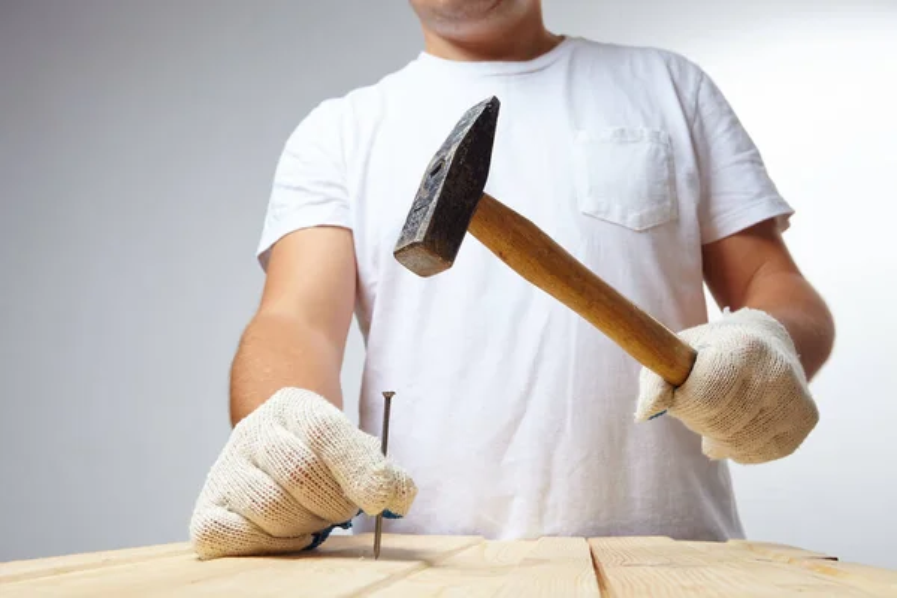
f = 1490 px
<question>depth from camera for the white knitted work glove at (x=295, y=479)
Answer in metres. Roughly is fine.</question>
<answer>About 1.01 metres.</answer>
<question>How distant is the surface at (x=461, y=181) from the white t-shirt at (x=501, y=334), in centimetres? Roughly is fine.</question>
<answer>About 37 centimetres.</answer>
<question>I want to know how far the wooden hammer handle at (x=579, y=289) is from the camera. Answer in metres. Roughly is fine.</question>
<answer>About 1.06 metres.</answer>
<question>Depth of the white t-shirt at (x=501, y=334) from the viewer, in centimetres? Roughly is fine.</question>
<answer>About 134 centimetres.</answer>
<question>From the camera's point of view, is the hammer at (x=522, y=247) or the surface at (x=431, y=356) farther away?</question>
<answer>The surface at (x=431, y=356).</answer>
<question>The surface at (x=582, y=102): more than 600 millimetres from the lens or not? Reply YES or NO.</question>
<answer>YES.</answer>
